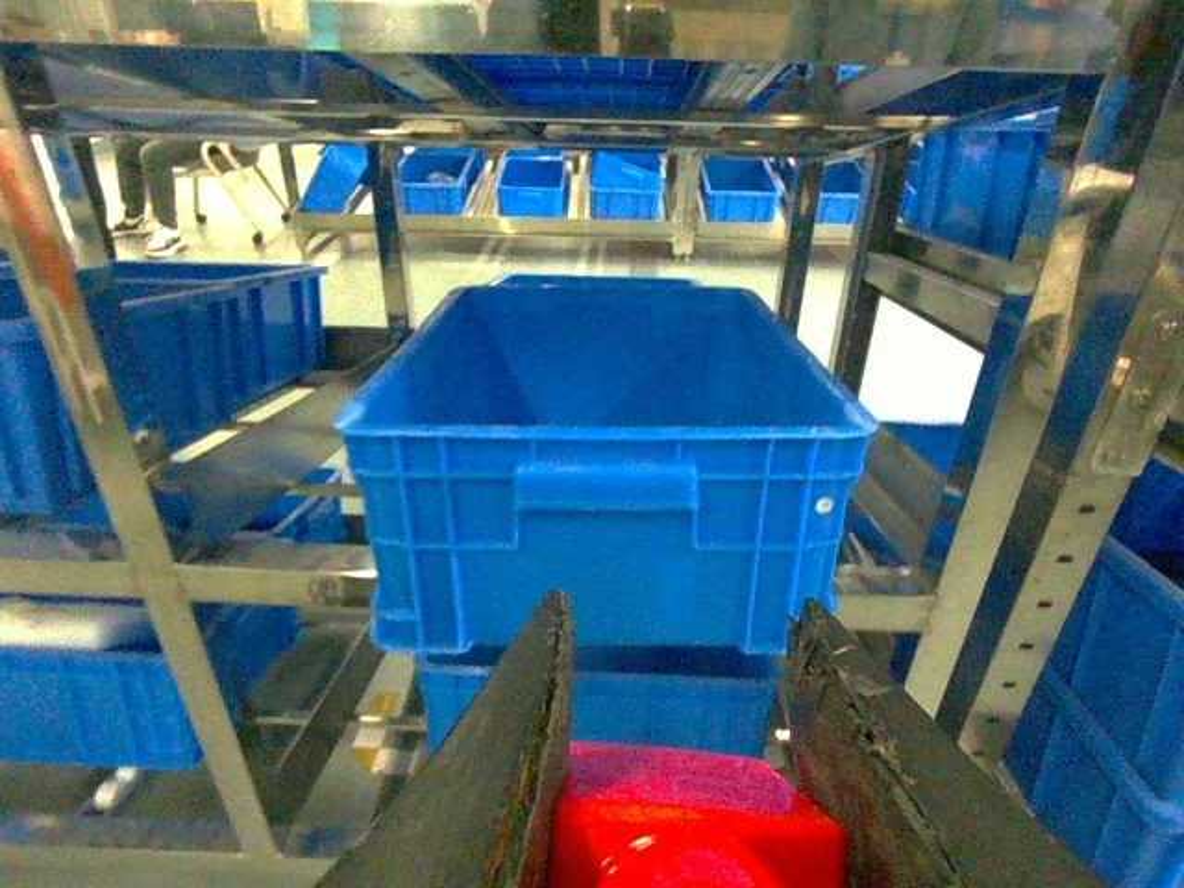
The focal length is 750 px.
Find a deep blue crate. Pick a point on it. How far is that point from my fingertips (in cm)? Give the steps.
Where the fingertips would meet: pixel (668, 629), depth ≈ 10.1 cm
Deep blue crate: pixel (642, 452), depth ≈ 42.7 cm
Ahead = object depth - fingertip depth = 42.7 - 10.1 = 32.6 cm
Right of the fingertips ≈ 1.4 cm
Down from the fingertips ≈ -2.8 cm
Straight-line distance = √(ahead² + right² + down²) = √(32.6² + 1.4² + (-2.8)²) = 32.7 cm
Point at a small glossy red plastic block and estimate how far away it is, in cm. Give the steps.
Position in the image: (648, 818)
Edges: (555, 815), (826, 815)
Span in pixels = 826 - 555 = 271 px
Real span ≈ 2.8 cm
Distance = focal length × real span / span in pixels = 750 × 2.8 / 271 = 7.7 cm
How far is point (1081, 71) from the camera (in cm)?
41.7
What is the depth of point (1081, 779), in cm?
72.2
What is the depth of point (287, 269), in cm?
110.8
